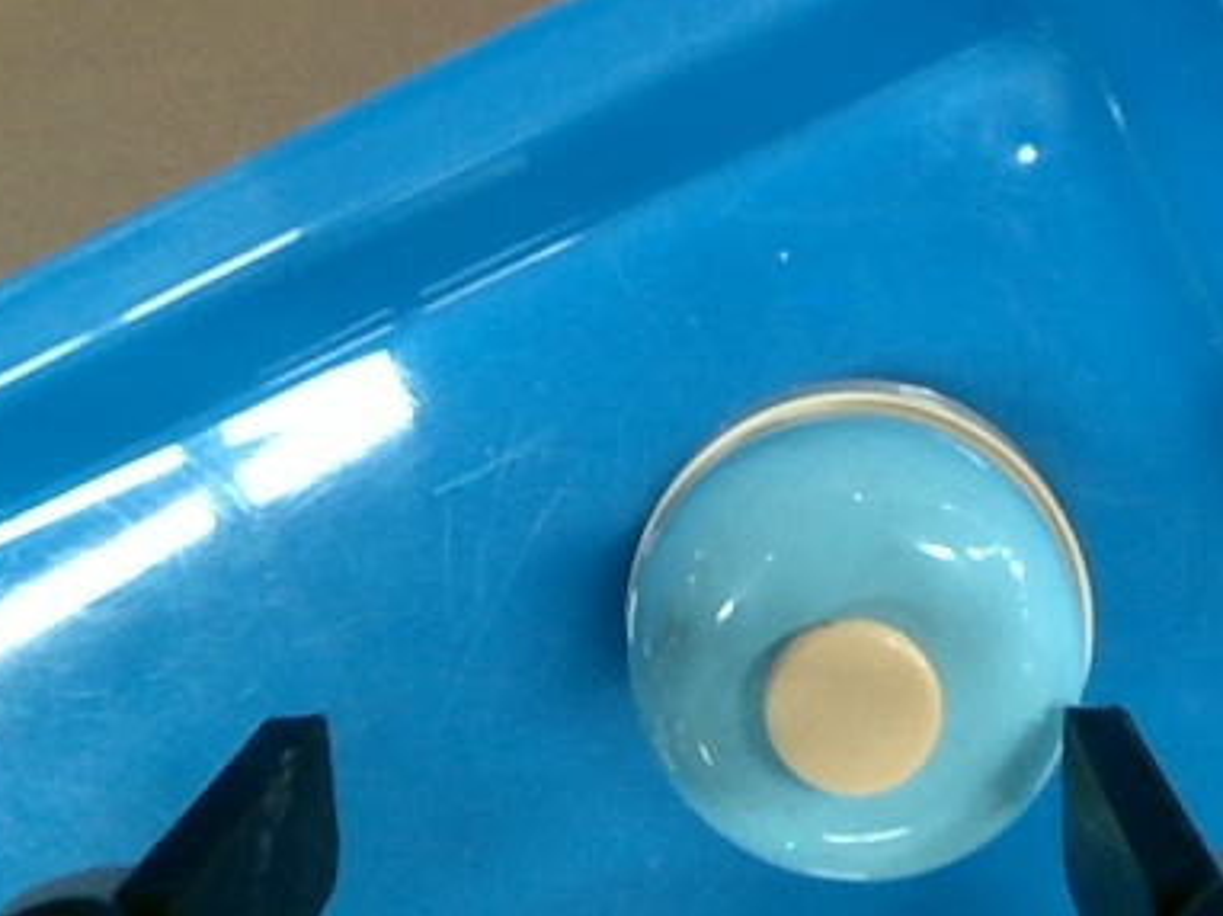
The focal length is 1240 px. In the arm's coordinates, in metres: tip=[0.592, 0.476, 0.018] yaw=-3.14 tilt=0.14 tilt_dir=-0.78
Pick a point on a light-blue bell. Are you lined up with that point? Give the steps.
Light-blue bell: pixel (856, 677)
Where the gripper would land: (697, 734)
Offset right in the image ≈ 0.022 m
Offset up in the image ≈ 0.016 m
Image right, in the arm's axes = (cos(yaw), sin(yaw)) = (cos(-3.14), sin(-3.14)) = (-1.000, -0.002)
Image up, in the arm's axes = (-sin(yaw), cos(yaw)) = (0.002, -1.000)
Move = offset right × image right + offset up × image up = 0.022 × (-1.000, -0.002) + 0.016 × (0.002, -1.000) = (-0.022, -0.016) m
Target = tip + move = (0.592, 0.476) + (-0.022, -0.016) = (0.570, 0.460) m
Distance to move = √((-0.022)² + (-0.016)²) = 0.027 m
Lined up (within 0.02 m)? 0.027 ≥ 0.02, so no
